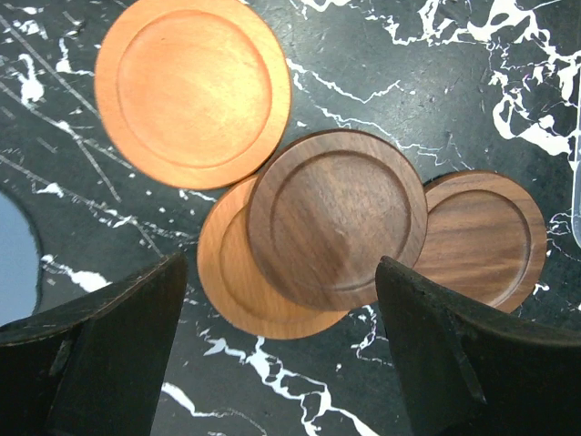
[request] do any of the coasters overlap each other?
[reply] yes, they do
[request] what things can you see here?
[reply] four round wooden coasters, part of a blue-grey round thing, a clear edge of something at the right, and black gripper fingers
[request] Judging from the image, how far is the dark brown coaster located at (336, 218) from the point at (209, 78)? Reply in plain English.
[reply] The 3D distance between the dark brown coaster located at (336, 218) and the point at (209, 78) comes to 88 millimeters.
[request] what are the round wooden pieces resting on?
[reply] a black surface with white marbling
